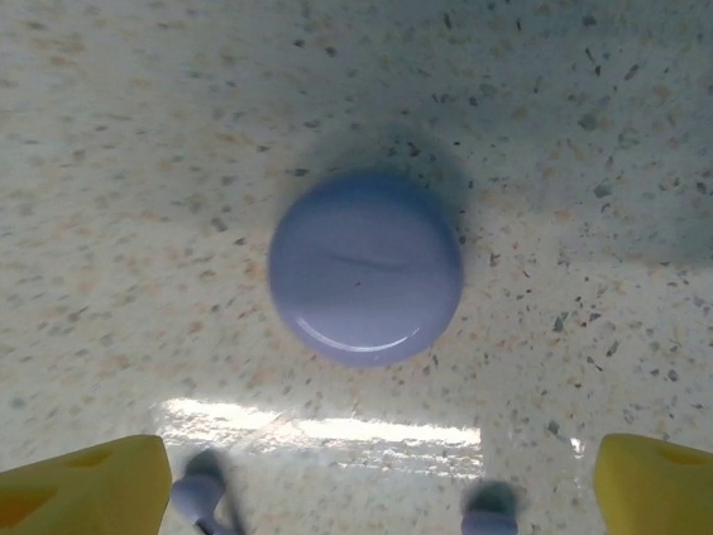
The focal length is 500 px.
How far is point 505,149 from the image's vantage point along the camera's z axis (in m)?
0.124

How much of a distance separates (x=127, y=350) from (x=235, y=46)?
0.096 metres

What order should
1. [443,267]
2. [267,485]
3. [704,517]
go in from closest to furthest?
[704,517], [443,267], [267,485]

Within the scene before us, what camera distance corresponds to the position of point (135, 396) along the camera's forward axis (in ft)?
0.523

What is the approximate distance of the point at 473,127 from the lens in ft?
0.407

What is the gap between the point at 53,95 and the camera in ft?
0.459

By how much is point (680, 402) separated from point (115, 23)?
0.184 meters

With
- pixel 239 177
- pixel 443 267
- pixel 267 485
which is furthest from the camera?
pixel 267 485

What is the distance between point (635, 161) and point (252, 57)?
0.100 m

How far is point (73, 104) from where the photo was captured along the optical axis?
140 mm

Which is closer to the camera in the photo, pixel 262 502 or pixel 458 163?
pixel 458 163

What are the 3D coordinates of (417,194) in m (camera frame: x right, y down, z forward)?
(0.015, -0.018, 0.120)

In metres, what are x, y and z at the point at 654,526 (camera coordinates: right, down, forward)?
(0.046, 0.040, 0.073)

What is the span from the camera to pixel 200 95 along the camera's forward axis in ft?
0.437

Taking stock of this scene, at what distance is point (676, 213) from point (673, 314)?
0.027 meters

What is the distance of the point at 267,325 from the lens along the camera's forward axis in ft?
0.480

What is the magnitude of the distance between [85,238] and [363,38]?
9.9 cm

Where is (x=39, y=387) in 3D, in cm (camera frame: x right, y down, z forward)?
(-10.4, 4.0, 16.5)

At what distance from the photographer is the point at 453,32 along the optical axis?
120mm

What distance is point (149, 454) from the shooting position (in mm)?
88

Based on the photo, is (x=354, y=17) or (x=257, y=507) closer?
(x=354, y=17)

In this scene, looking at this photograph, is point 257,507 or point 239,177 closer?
point 239,177

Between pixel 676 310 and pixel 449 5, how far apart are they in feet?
0.318
